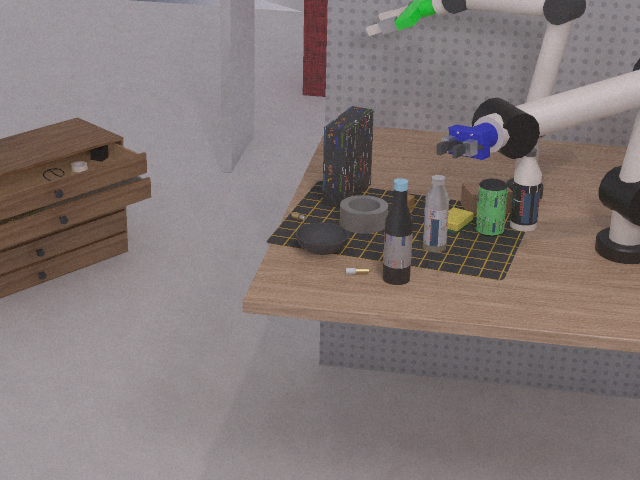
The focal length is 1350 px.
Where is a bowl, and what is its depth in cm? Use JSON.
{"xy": [322, 238], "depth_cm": 310.2}
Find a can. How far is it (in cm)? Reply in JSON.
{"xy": [491, 207], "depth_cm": 311.7}
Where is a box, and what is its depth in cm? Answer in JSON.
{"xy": [347, 155], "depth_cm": 322.5}
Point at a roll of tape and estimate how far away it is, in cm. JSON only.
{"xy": [363, 214], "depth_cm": 313.3}
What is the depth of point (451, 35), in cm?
365.0
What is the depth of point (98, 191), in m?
4.66
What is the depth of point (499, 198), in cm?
310.9
